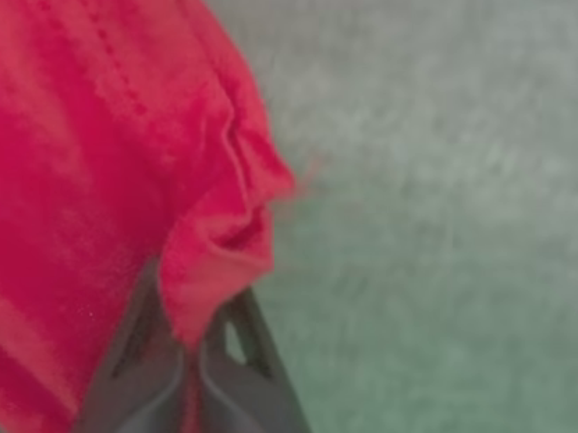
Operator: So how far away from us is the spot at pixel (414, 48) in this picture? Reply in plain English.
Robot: The camera sees the spot at pixel (414, 48) at a depth of 105 millimetres.
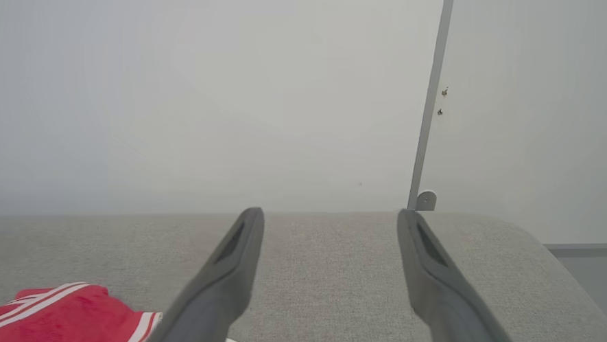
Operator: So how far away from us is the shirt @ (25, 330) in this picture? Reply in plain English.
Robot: The camera sees the shirt @ (25, 330) at a depth of 260 millimetres.
